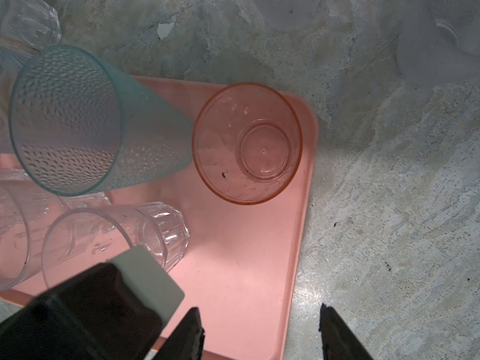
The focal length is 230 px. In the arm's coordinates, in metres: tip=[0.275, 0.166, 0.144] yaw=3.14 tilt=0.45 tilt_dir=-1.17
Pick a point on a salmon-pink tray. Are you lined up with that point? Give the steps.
Salmon-pink tray: at (235, 272)
Spot straight below the gripper: (283, 234)
Offset right in the picture: about -0.050 m
Offset up in the picture: about -0.041 m
Picture right, in the arm's axes = (cos(yaw), sin(yaw)) = (cos(3.14), sin(3.14)) = (-1.000, 0.002)
Picture up, in the arm's axes = (-sin(yaw), cos(yaw)) = (-0.002, -1.000)
Move = offset right * picture right + offset up * picture up = -0.050 * (-1.000, 0.002) + (-0.041) * (-0.002, -1.000) = (0.050, 0.041) m
Target = tip + move = (0.275, 0.166) + (0.050, 0.041) = (0.325, 0.207) m
Length of the move = sqrt(0.050^2 + 0.041^2) = 0.065 m
Lined up (within 0.02 m)? 0.065 >= 0.02, so no
